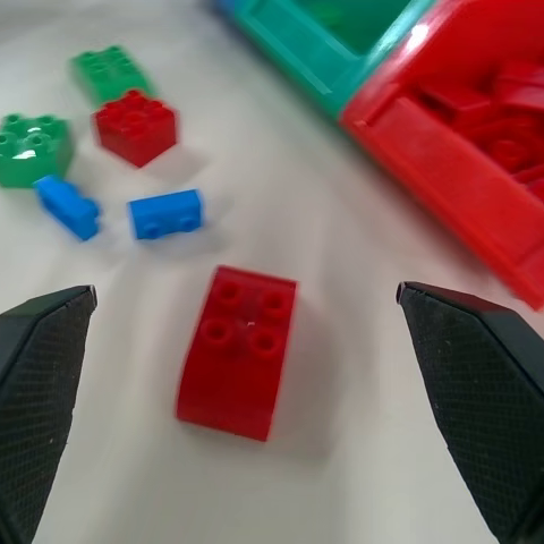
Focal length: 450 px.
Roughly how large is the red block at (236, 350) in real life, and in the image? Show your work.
Physical size ≈ 5.6 cm
Opposite edges: (220, 429), (253, 274)
Apparent size = √((253 − 220)² + (429 − 274)²) = 158 px
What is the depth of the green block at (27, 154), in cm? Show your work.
Physical size ≈ 3.4 cm
Opposite edges: (27, 118), (27, 187)
Apparent size = 187 − 118 = 69 px
Distance = focal length × physical size ÷ apparent size = 450 × 3.4 ÷ 69 = 22.2 cm
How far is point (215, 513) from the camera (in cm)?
13.0
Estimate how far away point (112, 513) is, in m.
0.129
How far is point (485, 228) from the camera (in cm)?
17.0
